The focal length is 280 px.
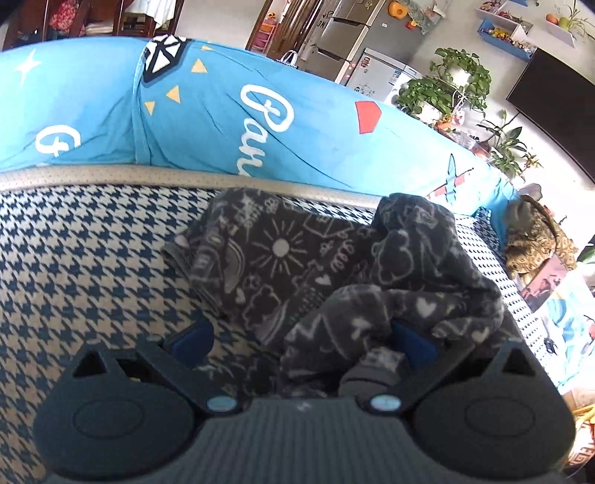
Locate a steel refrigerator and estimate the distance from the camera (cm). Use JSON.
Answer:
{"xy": [357, 45], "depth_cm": 169.3}

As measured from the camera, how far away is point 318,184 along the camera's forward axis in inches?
17.66

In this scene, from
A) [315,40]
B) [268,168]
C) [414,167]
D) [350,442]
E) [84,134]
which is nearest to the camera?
[350,442]

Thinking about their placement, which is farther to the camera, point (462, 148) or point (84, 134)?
point (462, 148)

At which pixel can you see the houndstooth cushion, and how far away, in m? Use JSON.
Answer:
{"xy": [86, 253], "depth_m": 0.213}

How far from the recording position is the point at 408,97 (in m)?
1.472

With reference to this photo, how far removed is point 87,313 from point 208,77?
30.3 centimetres

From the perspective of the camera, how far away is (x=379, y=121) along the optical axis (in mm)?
431

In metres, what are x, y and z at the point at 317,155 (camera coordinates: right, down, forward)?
(0.022, -0.159, 0.417)

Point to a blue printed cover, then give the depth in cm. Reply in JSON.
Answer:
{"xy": [208, 112], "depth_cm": 30.9}

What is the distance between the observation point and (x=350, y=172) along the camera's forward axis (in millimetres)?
462

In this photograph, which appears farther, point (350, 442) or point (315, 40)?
point (315, 40)

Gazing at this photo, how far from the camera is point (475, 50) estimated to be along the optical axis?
52.48 inches

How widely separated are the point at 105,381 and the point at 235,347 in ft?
0.583

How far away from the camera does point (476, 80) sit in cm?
123.4

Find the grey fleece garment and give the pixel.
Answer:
(283,261)

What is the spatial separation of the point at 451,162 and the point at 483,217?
0.262 m

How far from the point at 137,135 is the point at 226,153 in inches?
5.03

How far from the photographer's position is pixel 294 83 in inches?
13.39

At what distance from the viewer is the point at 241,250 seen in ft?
0.800

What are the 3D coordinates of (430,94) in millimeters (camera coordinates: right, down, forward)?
(786, -1006, 1377)
